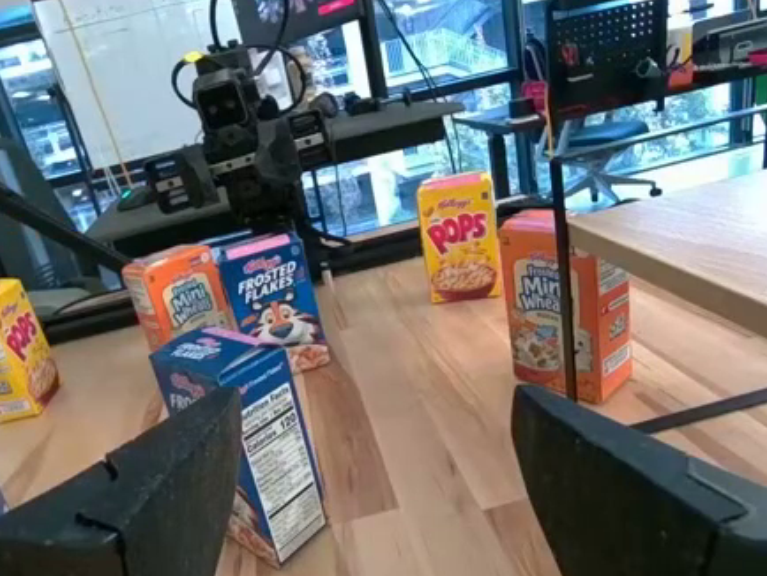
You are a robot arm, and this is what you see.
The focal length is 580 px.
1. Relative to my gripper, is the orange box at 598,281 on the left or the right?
right
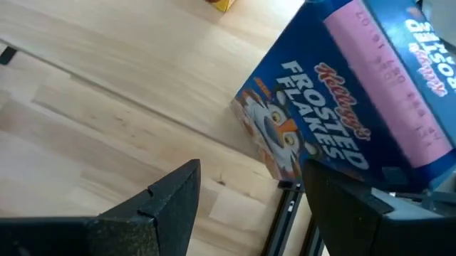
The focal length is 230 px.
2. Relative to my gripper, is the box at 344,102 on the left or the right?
right
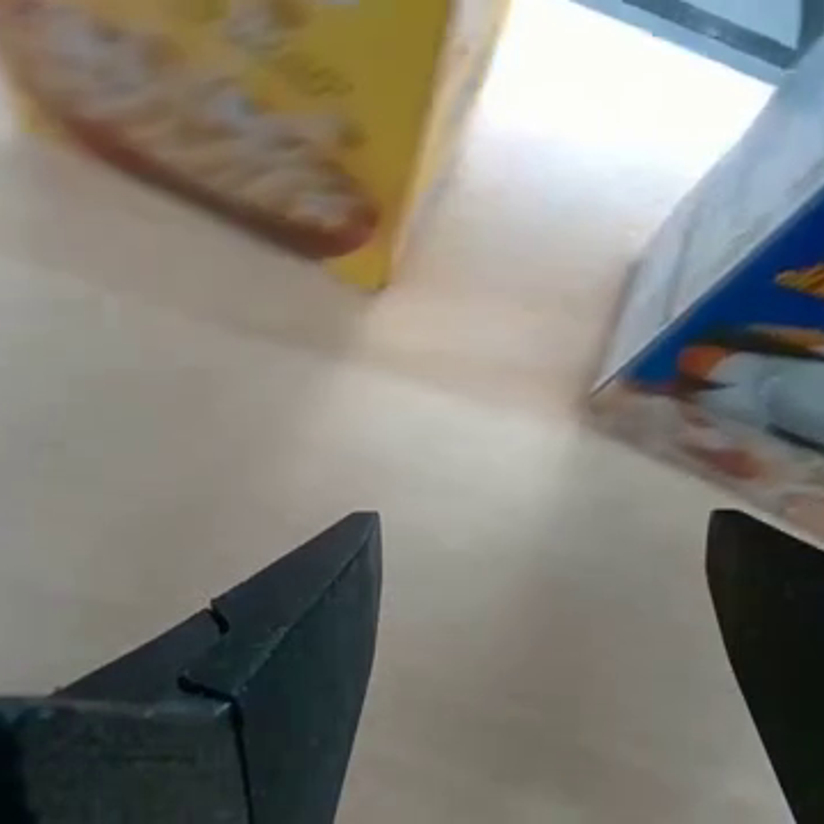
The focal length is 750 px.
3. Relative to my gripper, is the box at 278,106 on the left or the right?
left
